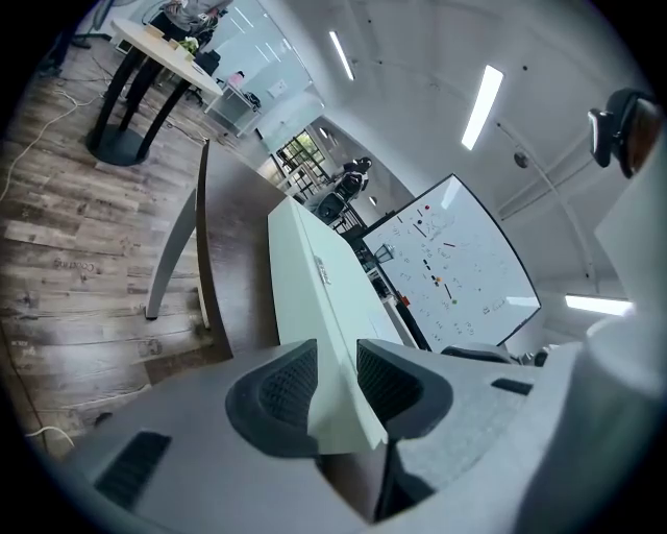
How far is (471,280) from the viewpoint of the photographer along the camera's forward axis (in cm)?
82.3

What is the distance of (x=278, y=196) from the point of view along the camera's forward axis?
370 millimetres

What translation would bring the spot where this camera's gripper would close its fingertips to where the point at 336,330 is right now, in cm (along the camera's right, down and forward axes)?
(-0.8, -0.1, 0.7)

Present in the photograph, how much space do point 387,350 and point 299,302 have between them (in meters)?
0.084

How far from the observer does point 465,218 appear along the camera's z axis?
34.32 inches

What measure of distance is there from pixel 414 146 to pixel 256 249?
407.0 cm

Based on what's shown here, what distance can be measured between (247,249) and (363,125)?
15.611 feet

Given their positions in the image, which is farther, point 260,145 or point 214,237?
point 260,145

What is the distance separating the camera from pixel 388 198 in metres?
3.961

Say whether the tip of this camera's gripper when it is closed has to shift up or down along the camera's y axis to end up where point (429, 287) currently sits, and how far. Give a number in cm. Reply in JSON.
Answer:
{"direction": "down", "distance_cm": 10.4}

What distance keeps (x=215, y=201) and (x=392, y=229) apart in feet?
3.463

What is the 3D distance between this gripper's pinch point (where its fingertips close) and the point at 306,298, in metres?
0.045

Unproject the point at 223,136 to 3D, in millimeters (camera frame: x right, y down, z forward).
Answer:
(-1990, -2247, 1966)

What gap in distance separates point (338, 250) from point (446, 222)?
102.6 cm

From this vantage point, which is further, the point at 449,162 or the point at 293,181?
the point at 293,181

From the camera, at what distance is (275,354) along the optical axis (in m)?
0.075

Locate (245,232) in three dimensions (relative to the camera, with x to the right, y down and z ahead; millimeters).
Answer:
(-112, -38, 177)

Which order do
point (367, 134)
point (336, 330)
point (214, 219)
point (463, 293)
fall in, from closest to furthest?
point (336, 330), point (214, 219), point (463, 293), point (367, 134)

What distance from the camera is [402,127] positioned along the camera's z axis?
9.416ft

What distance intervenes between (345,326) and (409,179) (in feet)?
11.676

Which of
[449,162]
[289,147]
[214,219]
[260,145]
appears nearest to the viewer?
[214,219]

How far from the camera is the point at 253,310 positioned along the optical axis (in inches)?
4.94

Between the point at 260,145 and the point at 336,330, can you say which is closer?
the point at 336,330

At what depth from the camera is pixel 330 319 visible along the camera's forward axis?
0.390ft

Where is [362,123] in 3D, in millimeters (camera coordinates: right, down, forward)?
(677, -3634, 3277)

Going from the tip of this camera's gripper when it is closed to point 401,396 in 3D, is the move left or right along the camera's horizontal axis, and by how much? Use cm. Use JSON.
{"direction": "right", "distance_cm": 2.3}

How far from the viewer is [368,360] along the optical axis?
0.084 meters
